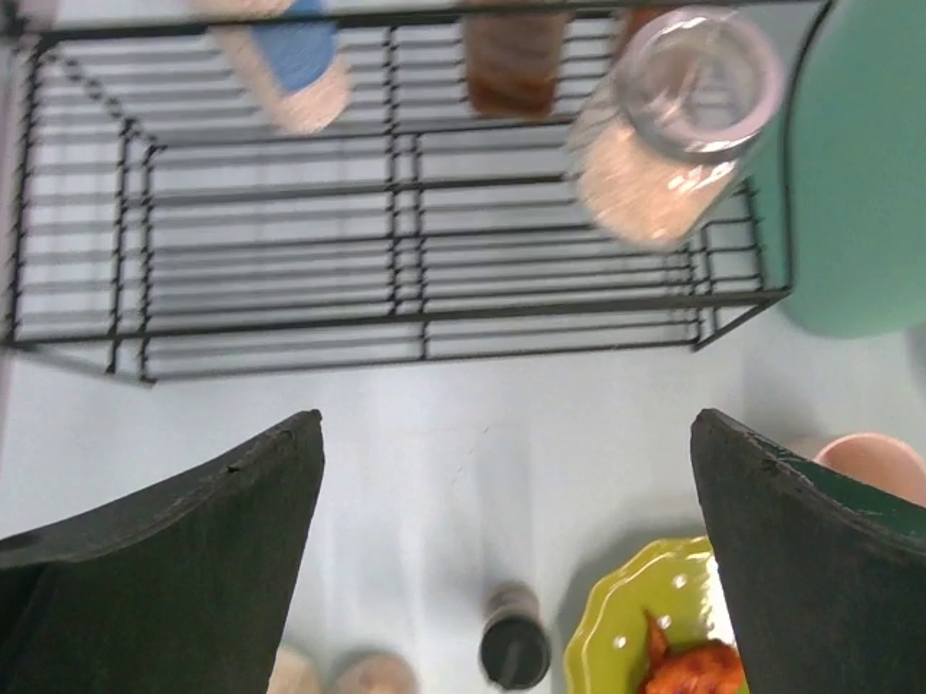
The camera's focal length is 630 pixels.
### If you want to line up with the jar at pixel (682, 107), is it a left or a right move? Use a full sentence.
For alignment with the jar at pixel (682, 107), the direction of travel is right.

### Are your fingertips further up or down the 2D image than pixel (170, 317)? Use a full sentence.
The fingertips are further down in the 2D image.

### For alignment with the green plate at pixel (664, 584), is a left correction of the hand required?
No.

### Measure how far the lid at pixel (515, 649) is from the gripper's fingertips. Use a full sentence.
The lid at pixel (515, 649) sits 0.252 m from the gripper's fingertips.

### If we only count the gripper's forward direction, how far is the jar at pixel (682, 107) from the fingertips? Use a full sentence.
Along the tool axis, the jar at pixel (682, 107) sits beyond the tool tip by 0.168 m.

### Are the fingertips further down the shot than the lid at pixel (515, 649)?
No.

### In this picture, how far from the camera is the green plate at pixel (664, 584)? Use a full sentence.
The camera is separated from the green plate at pixel (664, 584) by 0.450 m.

